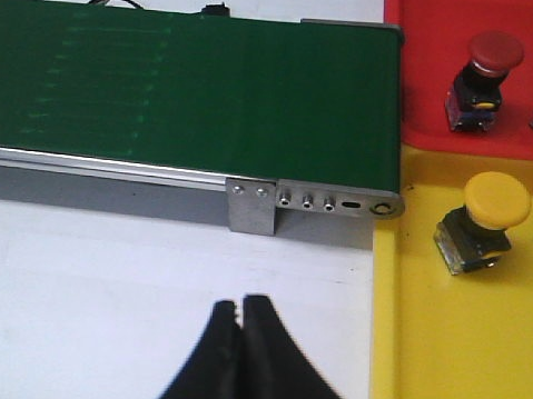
The yellow tray @ (483, 366), left or right of the fingertips, and how much? Answer in a sentence. Answer: I'd say 0.149 m right.
I need to point straight at the red button @ (496, 51). How much left/right, how much up/down? Tell me briefly. Answer: Roughly 0.177 m right and 0.027 m up.
Can you tell how far the yellow tray @ (483, 366) is from the camera? Answer in a sentence. Answer: The camera is 0.344 m from the yellow tray @ (483, 366).
Suppose you drive the end effector forward by 0.11 m. Would you still come up short of the yellow button @ (499, 203)? Answer: Yes
Advance the TCP 0.2 m along its approach direction: would it remain short of the red button @ (496, 51)? Answer: Yes
